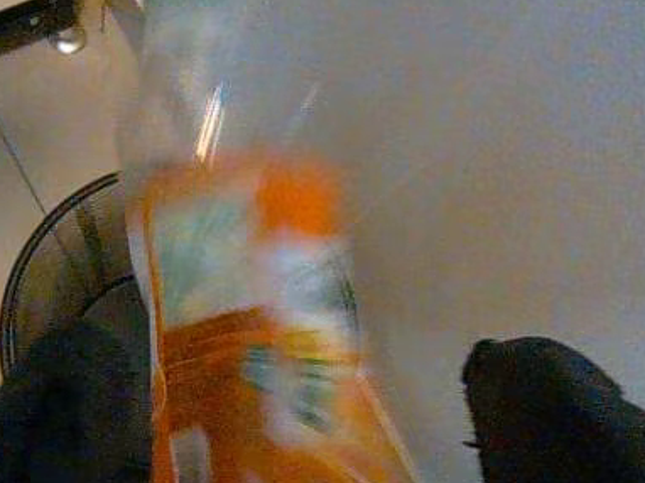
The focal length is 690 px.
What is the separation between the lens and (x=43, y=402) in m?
0.072

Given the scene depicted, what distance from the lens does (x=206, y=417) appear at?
138 mm

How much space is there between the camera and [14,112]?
27.16 inches

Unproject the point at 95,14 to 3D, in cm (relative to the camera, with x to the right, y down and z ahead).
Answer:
(-24.0, -23.9, 72.5)

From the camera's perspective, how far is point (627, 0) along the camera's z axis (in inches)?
9.88

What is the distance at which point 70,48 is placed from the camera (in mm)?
721

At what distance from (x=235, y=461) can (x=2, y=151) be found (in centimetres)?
63.7

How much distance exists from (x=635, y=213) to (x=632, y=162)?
22mm

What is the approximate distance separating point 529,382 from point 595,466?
16 mm

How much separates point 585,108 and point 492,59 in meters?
0.049

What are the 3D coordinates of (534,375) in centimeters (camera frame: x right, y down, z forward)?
(2.6, 1.7, 8.8)

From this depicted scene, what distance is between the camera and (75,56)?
28.49 inches

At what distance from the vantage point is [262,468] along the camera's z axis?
0.133m

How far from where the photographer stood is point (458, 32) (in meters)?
0.323

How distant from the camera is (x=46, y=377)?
77mm

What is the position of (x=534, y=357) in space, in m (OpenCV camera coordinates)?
(0.027, 0.015, 0.091)
